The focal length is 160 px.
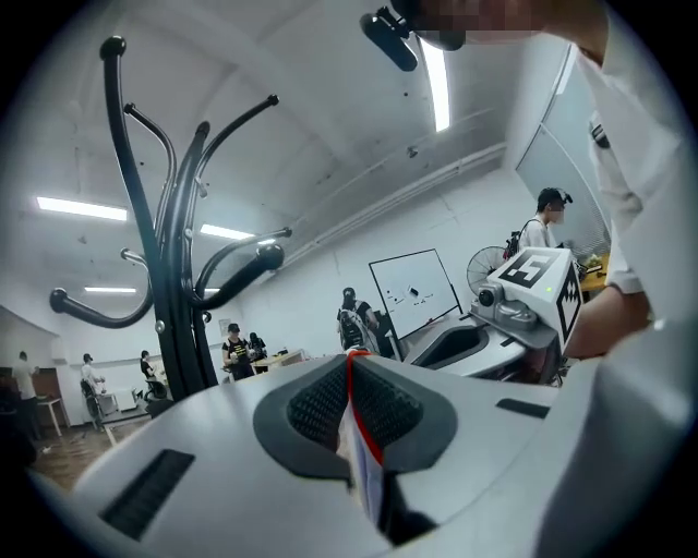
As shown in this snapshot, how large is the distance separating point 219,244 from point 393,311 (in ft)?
12.324

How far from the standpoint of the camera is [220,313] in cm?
452.3

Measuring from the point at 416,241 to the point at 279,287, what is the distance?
3602mm

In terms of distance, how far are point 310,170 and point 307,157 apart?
0.276m

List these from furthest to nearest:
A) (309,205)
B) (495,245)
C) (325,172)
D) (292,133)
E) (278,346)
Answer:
(278,346)
(309,205)
(325,172)
(495,245)
(292,133)

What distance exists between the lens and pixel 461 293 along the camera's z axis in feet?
7.961

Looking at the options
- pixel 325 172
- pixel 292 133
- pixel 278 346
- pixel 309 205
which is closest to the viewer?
pixel 292 133

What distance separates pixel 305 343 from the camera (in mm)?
3793

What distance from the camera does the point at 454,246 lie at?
8.315ft

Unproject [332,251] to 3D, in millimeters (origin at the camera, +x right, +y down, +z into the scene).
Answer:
(-348, -584, 3682)

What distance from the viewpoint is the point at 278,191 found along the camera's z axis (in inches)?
106.64

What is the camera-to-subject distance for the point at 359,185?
3012mm

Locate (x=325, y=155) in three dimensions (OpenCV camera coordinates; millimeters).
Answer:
(-370, -2061, 2401)

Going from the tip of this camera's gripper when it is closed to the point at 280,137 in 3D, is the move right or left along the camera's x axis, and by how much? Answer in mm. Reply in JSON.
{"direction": "left", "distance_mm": 960}

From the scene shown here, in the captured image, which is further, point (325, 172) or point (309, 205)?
point (309, 205)

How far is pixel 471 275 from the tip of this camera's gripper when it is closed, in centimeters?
279.1

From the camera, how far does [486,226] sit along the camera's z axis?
2.264 metres

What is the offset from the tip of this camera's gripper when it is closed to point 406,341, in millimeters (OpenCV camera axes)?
(1065, 1134, 2690)

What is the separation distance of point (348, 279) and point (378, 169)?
2246 mm

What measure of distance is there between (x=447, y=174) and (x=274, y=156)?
2.801 meters

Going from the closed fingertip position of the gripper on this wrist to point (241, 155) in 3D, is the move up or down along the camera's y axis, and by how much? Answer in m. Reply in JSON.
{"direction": "up", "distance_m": 1.813}

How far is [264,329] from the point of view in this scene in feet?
15.018

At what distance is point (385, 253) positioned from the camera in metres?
3.106

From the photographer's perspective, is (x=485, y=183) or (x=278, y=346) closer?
(x=485, y=183)

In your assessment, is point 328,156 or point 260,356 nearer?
point 328,156

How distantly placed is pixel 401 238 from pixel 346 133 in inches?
80.88

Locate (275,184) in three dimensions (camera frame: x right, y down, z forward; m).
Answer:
(-1.270, -1.631, 2.550)
